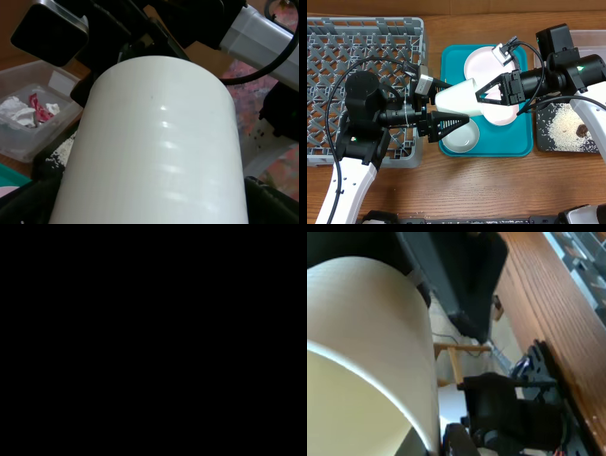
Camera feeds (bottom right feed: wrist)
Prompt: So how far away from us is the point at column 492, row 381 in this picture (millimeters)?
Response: That's 490 millimeters.

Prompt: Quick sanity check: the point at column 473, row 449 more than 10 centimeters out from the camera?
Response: Nope

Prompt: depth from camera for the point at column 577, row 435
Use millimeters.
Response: 506 millimeters, roughly.

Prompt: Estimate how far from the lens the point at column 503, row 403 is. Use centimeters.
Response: Looks like 47.8 centimeters.

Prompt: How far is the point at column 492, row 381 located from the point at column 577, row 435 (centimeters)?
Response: Roughly 12.8 centimeters.

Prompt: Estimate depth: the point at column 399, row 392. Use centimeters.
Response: Approximately 7.3 centimeters.

